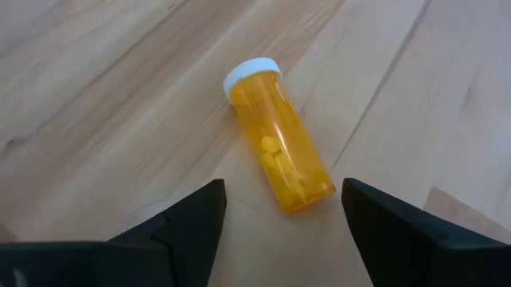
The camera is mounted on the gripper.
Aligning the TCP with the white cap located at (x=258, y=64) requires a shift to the left.
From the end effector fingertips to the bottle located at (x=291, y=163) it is 1.6 centimetres.
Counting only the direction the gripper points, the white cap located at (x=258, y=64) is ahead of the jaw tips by 1.5 centimetres.
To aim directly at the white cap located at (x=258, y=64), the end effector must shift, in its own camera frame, up.
